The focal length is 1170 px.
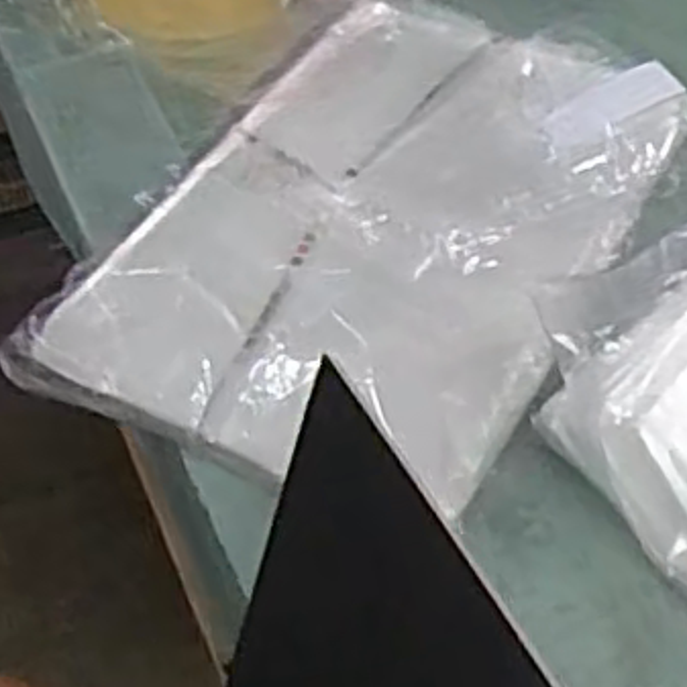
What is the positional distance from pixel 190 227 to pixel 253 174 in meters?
0.054

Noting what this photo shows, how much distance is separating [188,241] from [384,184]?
11.0 cm

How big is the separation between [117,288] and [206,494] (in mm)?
117

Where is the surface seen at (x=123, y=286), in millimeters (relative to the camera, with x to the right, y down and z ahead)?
(-108, -28, 592)

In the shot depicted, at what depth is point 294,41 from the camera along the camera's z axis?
28.39 inches

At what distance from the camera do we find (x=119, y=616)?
1.691 m

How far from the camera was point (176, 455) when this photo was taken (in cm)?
55.1

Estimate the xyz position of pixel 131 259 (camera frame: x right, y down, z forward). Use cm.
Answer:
(-10.6, -4.2, 60.4)

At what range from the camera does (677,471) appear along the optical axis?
0.465 metres

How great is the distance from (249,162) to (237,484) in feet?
0.669

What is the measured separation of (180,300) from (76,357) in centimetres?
5.8

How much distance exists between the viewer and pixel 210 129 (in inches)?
27.03

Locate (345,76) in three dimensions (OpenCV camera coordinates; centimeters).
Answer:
(0.2, -15.7, 69.2)

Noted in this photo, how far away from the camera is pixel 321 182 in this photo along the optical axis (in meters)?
0.652

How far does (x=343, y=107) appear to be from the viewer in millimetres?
678

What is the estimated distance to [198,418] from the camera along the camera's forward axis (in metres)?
0.549

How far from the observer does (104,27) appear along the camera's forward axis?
0.764 meters
